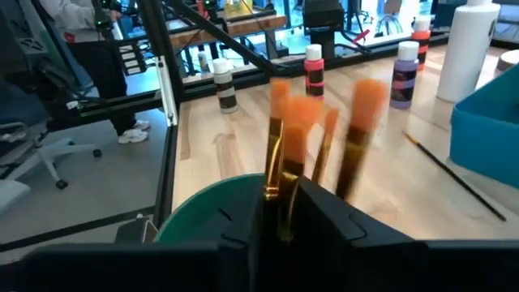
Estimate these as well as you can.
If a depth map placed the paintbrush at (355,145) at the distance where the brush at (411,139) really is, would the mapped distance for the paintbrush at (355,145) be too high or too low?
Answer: Too high
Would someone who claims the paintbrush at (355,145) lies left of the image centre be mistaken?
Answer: Yes
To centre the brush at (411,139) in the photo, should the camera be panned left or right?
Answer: Right
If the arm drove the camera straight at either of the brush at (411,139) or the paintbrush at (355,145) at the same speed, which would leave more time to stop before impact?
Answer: The brush
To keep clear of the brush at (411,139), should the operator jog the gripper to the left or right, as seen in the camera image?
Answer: Left
